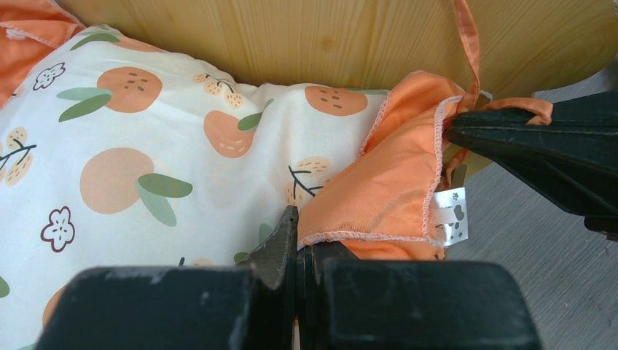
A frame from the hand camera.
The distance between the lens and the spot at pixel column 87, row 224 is 14.7 cm.
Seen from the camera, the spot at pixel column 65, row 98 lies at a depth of 17.7 cm.
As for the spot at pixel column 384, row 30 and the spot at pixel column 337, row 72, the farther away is the spot at pixel column 337, row 72.
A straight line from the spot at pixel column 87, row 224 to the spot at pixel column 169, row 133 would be 5.9 cm long.
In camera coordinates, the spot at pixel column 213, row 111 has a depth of 18.7 cm.
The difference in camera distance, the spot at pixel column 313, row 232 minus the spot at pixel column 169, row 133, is -6.4 cm.
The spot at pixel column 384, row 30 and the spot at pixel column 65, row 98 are 18.4 cm apart.
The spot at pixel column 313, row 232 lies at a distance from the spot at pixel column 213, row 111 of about 11.5 cm.
